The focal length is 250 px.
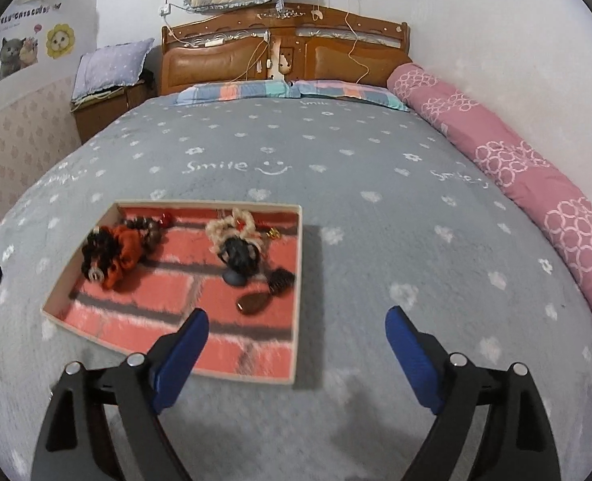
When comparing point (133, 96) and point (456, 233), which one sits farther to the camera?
point (133, 96)

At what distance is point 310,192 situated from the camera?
1.476ft

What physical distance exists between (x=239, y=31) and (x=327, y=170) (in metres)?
1.56

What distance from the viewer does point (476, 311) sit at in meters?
0.26

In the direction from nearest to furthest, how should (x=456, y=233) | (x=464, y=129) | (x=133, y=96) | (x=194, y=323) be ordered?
(x=194, y=323) → (x=456, y=233) → (x=464, y=129) → (x=133, y=96)

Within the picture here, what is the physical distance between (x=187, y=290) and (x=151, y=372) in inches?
8.86

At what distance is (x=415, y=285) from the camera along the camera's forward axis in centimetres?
29.3

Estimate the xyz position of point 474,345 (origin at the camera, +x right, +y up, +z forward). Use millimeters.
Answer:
(214, -126, 221)

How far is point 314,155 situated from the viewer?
0.58m

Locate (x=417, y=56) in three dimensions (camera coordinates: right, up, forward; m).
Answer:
(0.845, 1.280, 1.211)

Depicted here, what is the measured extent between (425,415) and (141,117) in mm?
1426

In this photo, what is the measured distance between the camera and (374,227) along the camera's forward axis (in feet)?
1.24

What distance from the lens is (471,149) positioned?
0.66 m

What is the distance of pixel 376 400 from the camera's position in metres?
0.19

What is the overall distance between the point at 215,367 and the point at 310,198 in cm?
31.6

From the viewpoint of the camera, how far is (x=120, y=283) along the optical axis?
0.27 meters

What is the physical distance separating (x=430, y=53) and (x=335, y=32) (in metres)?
0.67

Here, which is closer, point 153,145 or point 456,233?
point 456,233

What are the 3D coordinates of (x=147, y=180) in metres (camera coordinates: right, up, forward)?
(-0.335, 0.135, 0.477)

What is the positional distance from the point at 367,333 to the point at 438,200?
0.35 metres

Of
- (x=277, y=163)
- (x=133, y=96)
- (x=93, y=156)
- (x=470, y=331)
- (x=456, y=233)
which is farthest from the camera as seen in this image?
(x=133, y=96)

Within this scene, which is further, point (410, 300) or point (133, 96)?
point (133, 96)

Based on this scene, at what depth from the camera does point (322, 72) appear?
1354 mm
